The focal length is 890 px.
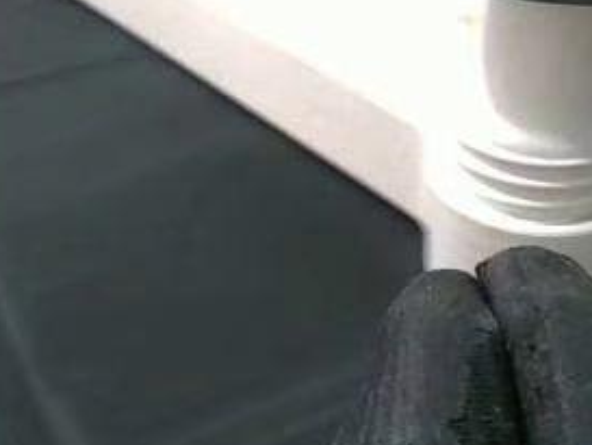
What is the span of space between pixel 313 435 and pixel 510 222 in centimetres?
6.9

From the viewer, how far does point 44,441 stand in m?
0.212

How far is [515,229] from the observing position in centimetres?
17.7

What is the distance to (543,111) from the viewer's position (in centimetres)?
17.2

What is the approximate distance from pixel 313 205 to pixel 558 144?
11.1 cm

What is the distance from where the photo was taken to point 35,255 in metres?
0.267

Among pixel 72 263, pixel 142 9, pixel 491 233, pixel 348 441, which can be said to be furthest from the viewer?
pixel 142 9

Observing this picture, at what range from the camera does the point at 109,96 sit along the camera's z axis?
338 millimetres

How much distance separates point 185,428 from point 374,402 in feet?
0.480

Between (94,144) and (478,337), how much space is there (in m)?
0.254

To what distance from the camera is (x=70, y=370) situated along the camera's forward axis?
230 millimetres

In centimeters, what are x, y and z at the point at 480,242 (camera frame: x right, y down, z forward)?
(3.9, 0.4, 18.2)

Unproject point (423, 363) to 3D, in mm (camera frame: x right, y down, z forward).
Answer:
(11, 11, 71)

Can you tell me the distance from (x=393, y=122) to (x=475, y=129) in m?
0.066

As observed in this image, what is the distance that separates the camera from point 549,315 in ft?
0.247

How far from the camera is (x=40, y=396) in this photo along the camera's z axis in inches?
8.79

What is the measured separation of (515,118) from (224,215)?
11.9cm

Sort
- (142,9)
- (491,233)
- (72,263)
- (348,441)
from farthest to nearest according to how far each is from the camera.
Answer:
1. (142,9)
2. (72,263)
3. (491,233)
4. (348,441)

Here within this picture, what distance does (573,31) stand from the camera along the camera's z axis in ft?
0.519

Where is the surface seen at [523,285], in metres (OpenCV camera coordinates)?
(0.022, 0.006, 0.083)

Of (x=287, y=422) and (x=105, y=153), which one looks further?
(x=105, y=153)

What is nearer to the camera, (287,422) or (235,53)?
(287,422)
